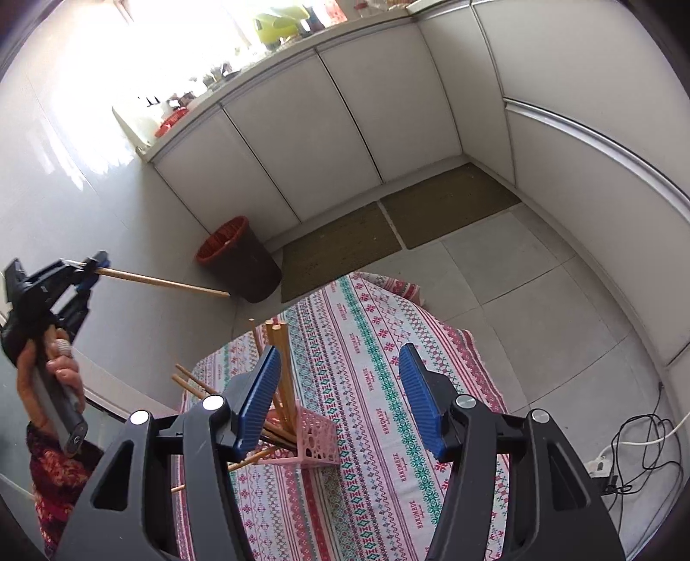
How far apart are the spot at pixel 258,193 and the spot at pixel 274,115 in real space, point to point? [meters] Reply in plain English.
Straight line: 0.350 metres.

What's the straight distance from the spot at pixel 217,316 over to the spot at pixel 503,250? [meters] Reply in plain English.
About 1.085 metres, straight-line.

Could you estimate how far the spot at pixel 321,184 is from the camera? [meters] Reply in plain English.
Roughly 1.078 metres from the viewpoint.

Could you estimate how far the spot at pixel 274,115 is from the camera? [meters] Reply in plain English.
Depth: 0.838 metres.

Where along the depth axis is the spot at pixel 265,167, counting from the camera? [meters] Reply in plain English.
About 0.985 metres.

